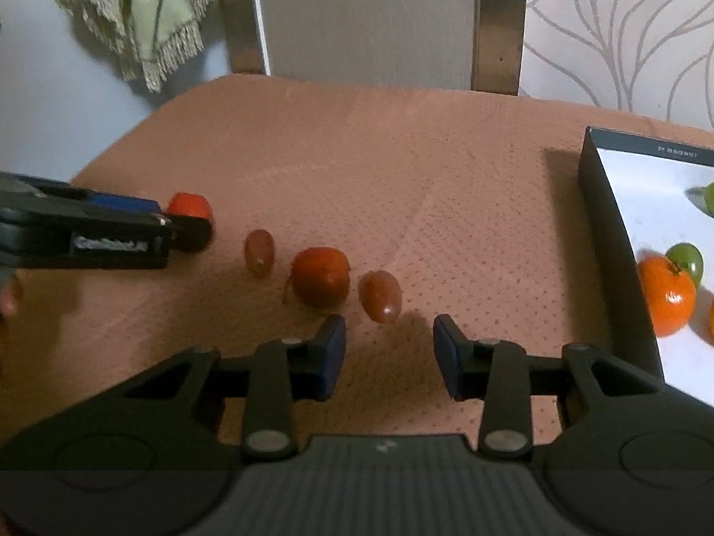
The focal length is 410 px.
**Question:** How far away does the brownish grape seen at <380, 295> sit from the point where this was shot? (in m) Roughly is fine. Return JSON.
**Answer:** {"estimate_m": 0.19}

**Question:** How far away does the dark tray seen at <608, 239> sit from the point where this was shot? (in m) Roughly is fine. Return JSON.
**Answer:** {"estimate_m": 0.20}

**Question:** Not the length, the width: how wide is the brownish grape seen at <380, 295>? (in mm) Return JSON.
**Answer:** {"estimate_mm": 21}

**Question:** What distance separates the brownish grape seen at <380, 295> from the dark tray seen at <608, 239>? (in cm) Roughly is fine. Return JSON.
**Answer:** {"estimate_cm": 13}

